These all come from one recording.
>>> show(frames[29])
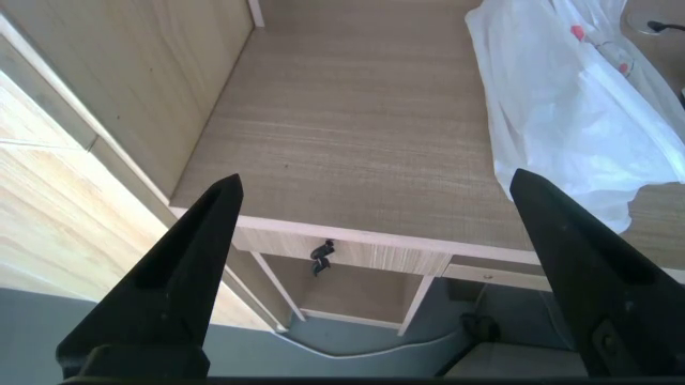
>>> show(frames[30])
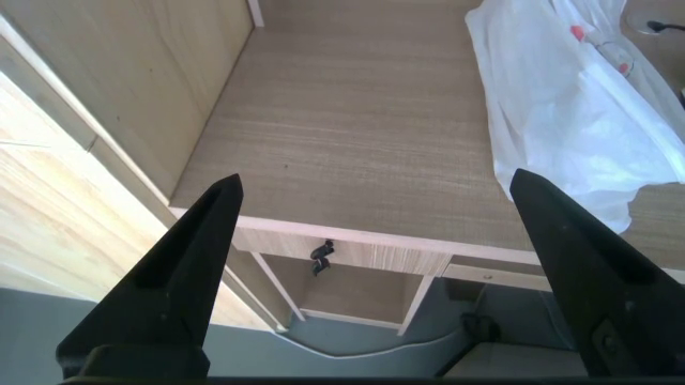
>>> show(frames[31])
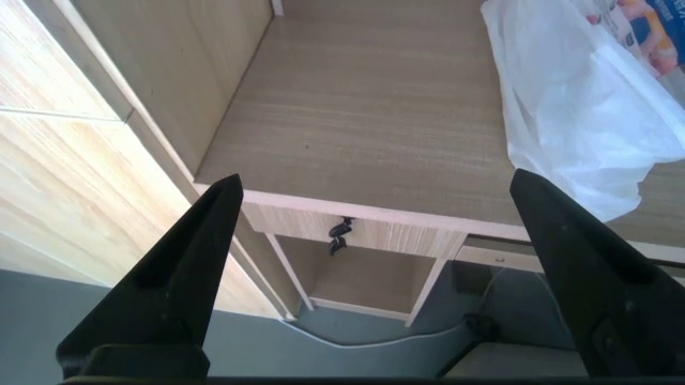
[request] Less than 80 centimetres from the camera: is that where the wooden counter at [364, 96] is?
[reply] yes
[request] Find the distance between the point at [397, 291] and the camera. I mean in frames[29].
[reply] 90.6 centimetres
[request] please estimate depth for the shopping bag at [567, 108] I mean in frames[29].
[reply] 27.4 centimetres
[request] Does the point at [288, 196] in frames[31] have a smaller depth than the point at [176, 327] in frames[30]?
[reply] no
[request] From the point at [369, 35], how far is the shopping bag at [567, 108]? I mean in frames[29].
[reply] 32.7 centimetres
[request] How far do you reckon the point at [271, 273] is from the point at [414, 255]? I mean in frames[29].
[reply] 31.5 centimetres
